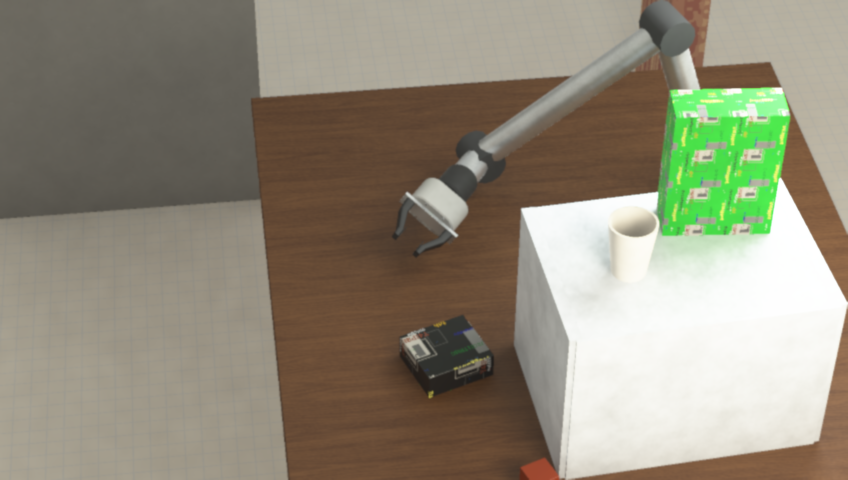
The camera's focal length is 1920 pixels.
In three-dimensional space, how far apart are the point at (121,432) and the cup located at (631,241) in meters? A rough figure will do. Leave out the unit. 1.4
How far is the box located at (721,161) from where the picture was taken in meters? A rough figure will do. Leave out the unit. 2.5
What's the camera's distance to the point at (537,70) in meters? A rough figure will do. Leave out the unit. 4.5
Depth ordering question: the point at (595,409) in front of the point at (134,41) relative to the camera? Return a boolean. true
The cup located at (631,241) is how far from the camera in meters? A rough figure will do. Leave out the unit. 2.5
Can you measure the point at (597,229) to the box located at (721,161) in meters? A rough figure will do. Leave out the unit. 0.2
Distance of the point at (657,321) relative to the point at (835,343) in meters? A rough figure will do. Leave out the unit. 0.3
